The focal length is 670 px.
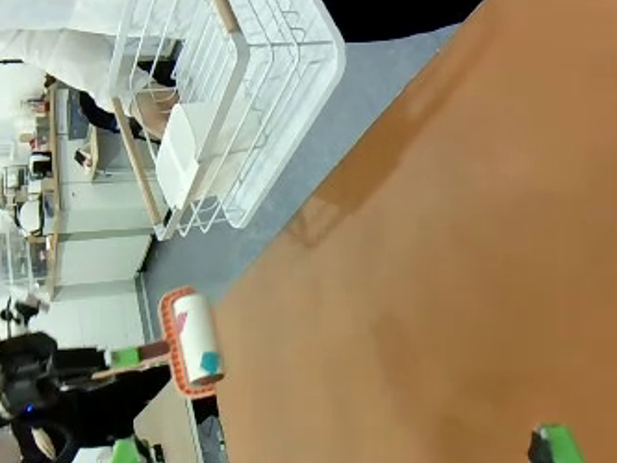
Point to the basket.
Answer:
[243,37]

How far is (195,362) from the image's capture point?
783 millimetres

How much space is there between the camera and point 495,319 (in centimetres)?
56.4

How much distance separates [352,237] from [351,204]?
0.041 m

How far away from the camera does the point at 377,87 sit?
2010 mm

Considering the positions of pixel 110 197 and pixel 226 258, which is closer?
pixel 226 258

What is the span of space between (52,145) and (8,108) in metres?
0.476

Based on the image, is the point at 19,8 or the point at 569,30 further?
the point at 19,8

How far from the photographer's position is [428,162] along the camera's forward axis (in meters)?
0.661

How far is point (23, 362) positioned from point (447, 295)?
514mm

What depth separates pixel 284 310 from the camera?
3.347 feet

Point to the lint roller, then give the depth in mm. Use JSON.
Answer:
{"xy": [195, 343], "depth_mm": 791}

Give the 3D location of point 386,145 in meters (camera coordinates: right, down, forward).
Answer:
(0.085, -0.096, 0.735)

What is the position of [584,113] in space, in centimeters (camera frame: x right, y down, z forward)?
(20.3, -9.1, 46.5)

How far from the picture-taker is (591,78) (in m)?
0.457

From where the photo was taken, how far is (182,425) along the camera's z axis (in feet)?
5.605

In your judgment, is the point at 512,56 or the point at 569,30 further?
the point at 512,56

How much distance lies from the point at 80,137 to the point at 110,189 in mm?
329

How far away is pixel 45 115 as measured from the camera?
3.669 metres
